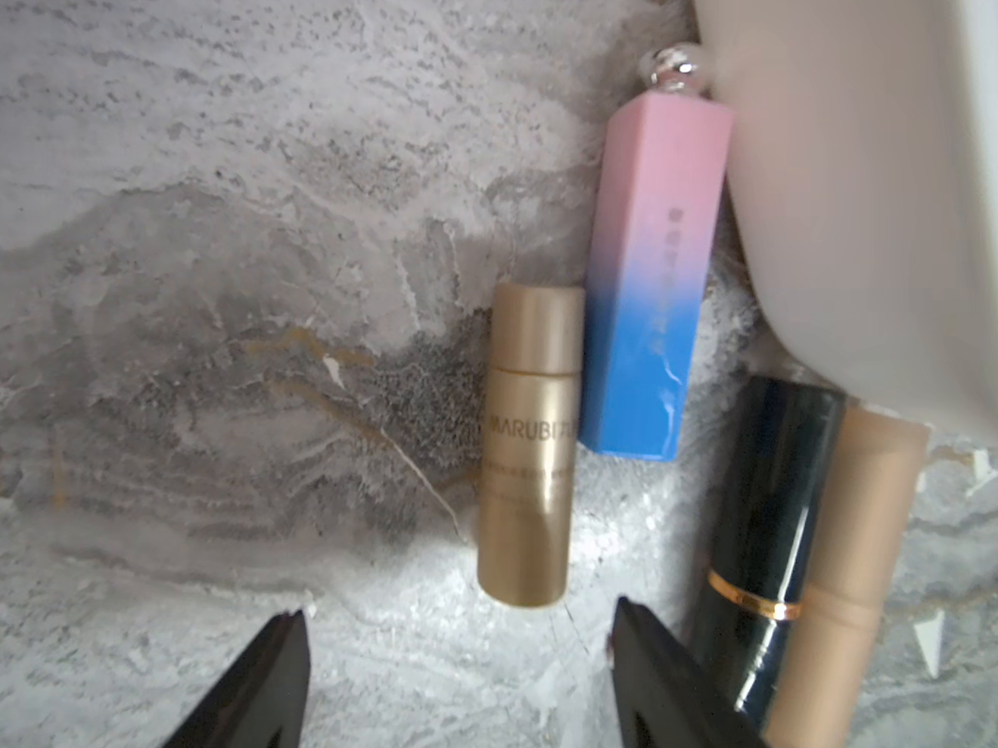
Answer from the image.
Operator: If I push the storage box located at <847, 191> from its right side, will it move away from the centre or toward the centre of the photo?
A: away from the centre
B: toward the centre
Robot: B
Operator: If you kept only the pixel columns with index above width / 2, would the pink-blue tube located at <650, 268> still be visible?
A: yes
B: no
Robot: A
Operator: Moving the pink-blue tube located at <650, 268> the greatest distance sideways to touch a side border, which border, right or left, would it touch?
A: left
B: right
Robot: A
